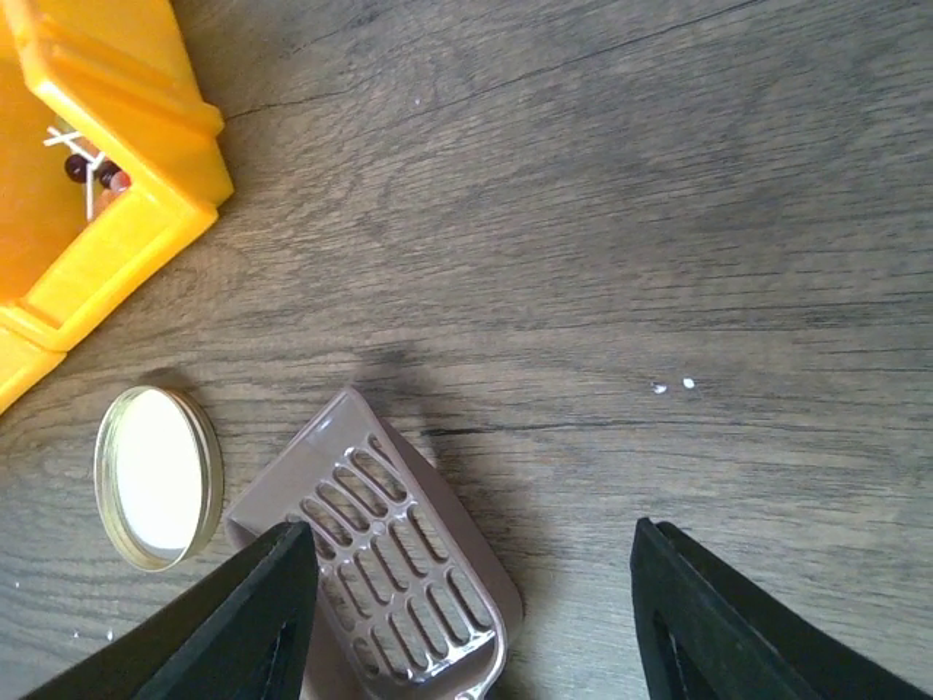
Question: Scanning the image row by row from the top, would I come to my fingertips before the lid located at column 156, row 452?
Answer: No.

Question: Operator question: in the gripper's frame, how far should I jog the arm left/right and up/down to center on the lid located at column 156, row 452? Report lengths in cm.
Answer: 15.1 cm left and 8.8 cm down.

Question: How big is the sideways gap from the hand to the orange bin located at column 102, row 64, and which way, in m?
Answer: 0.129 m left.

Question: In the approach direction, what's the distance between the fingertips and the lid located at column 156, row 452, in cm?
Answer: Around 15.1 cm.

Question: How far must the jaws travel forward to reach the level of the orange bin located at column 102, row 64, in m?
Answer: Around 0.146 m.

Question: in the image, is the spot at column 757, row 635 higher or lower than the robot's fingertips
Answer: Lower.

